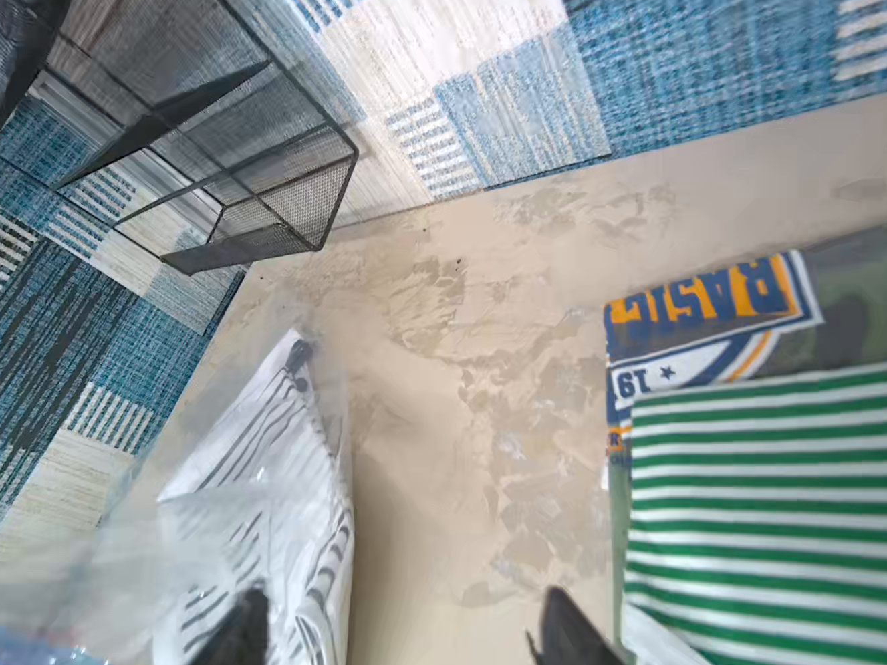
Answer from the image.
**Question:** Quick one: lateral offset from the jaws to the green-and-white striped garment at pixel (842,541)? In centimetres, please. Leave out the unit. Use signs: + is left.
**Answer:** -16.5

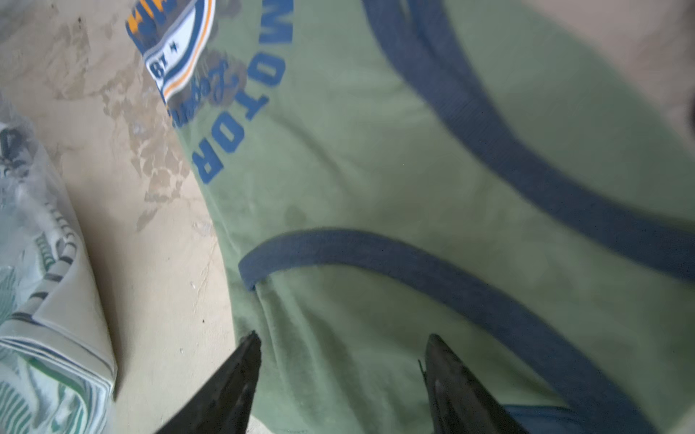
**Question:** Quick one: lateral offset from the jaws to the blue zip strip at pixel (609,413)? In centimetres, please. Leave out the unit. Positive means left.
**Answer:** -10.9

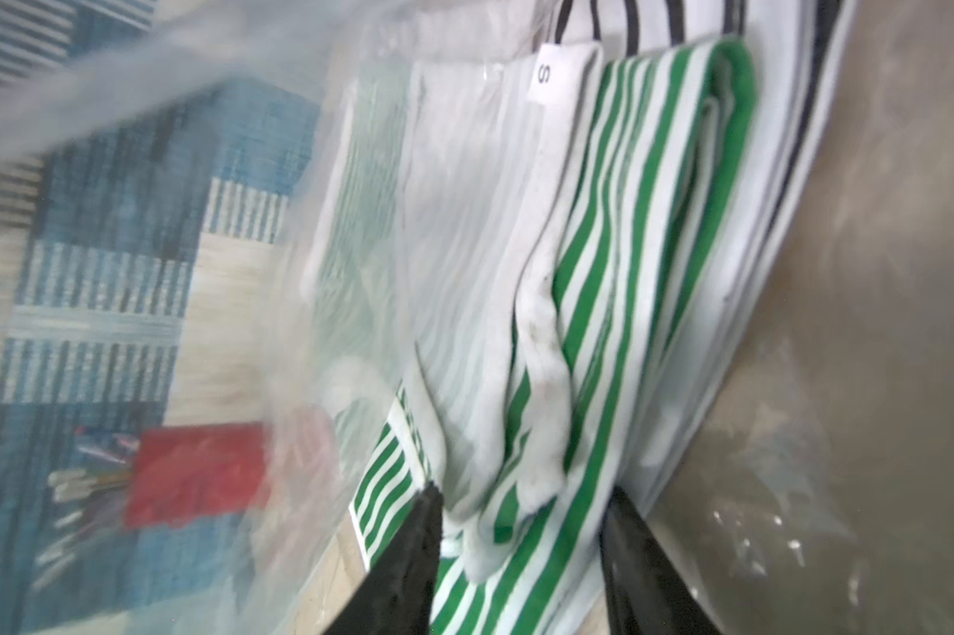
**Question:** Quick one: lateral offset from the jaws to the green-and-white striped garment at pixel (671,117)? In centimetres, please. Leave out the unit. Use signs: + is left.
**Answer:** -3.3

